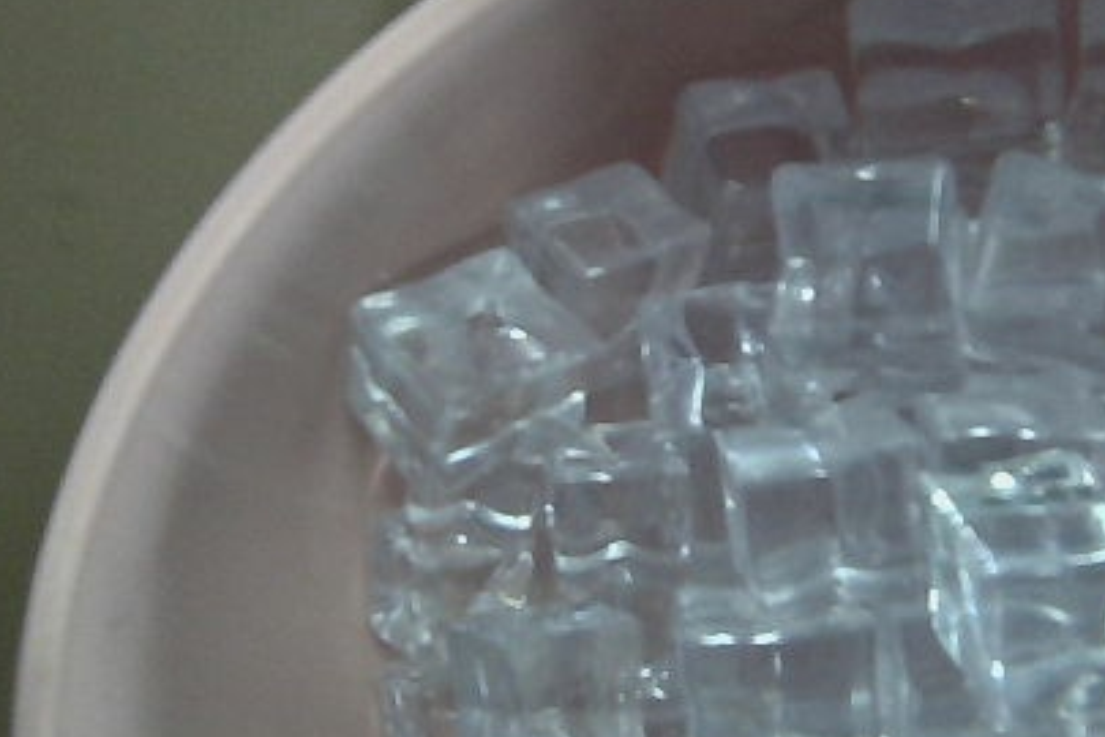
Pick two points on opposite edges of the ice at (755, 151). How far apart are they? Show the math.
Actual size: about 2.6 cm
Opposite edges: (752, 77), (762, 279)
Apparent size = sqrt((762 - 752)^2 + (279 - 77)^2) = 202 px
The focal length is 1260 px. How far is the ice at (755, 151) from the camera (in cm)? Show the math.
Distance = focal length * actual size / apparent size = 1260 * 2.6 / 202 = 16.2 cm
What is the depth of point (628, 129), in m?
0.166
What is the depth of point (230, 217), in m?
0.113
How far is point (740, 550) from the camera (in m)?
0.162
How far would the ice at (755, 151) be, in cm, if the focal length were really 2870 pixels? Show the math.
Distance = focal length * actual size / apparent size = 2870 * 2.6 / 202 = 36.9 cm
